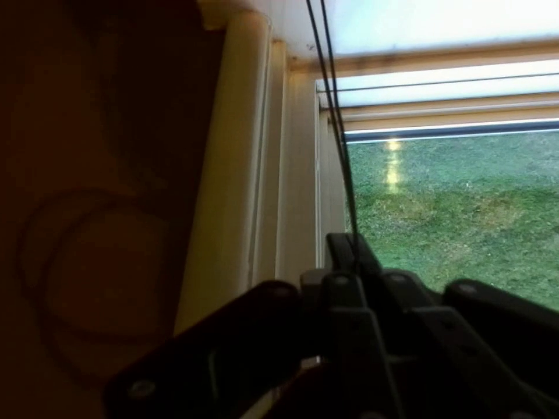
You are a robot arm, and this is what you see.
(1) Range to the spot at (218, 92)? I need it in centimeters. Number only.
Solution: 37
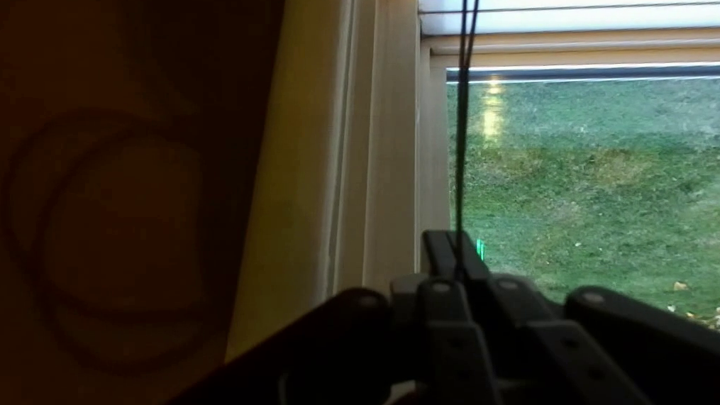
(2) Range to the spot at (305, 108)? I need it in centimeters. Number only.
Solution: 29
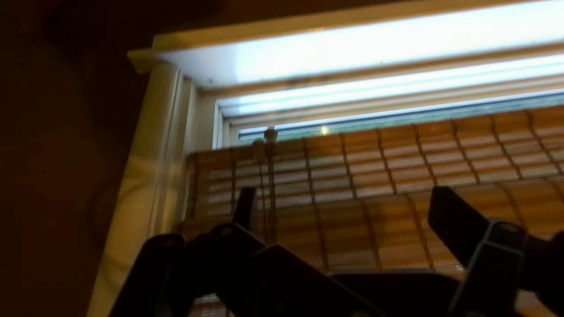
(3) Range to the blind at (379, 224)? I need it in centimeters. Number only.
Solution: 34
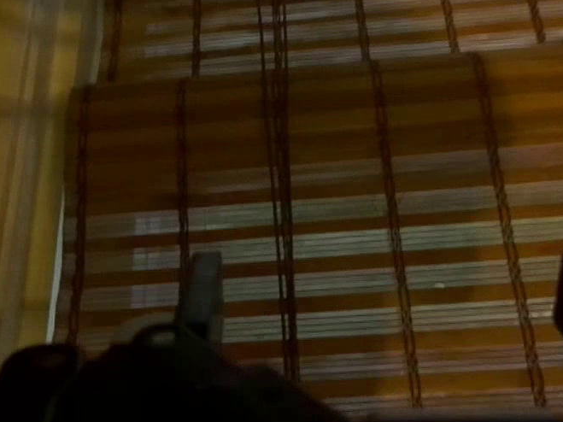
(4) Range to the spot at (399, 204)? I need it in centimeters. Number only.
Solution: 30
